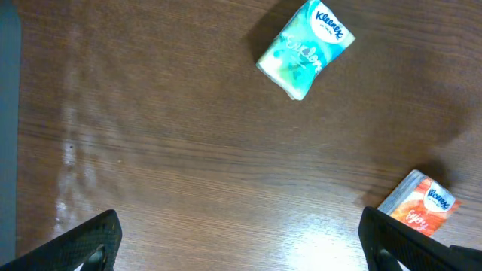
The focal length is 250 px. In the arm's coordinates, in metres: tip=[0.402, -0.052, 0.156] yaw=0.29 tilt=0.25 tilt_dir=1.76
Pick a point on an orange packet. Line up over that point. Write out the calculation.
Orange packet: pixel (420, 204)
Spot straight below the gripper: (236, 135)
Gap right in the image ≈ 0.191 m
Gap up in the image ≈ -0.066 m
Image right, in the arm's axes = (cos(yaw), sin(yaw)) = (cos(0.29), sin(0.29)) = (0.958, 0.286)
Image up, in the arm's axes = (-sin(yaw), cos(yaw)) = (-0.286, 0.958)
Move = gap right × image right + gap up × image up = 0.191 × (0.958, 0.286) + (-0.066) × (-0.286, 0.958) = (0.202, -0.009) m
New position = tip + move = (0.402, -0.052) + (0.202, -0.009) = (0.604, -0.061) m
Distance to move = √(0.202² + (-0.009)²) = 0.202 m
Lined up before the move (within 0.02 m)? 0.202 ≥ 0.02, so no
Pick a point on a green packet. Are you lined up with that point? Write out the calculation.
Green packet: pixel (313, 38)
Spot straight below the gripper: (236, 135)
Gap right in the image ≈ 0.065 m
Gap up in the image ≈ 0.092 m
Image right, in the arm's axes = (cos(yaw), sin(yaw)) = (cos(0.29), sin(0.29)) = (0.958, 0.286)
Image up, in the arm's axes = (-sin(yaw), cos(yaw)) = (-0.286, 0.958)
Move = gap right × image right + gap up × image up = 0.065 × (0.958, 0.286) + 0.092 × (-0.286, 0.958) = (0.036, 0.107) m
New position = tip + move = (0.402, -0.052) + (0.036, 0.107) = (0.438, 0.055) m
Distance to move = √(0.036² + 0.107²) = 0.113 m
Lined up (within 0.02 m)? 0.113 ≥ 0.02, so no
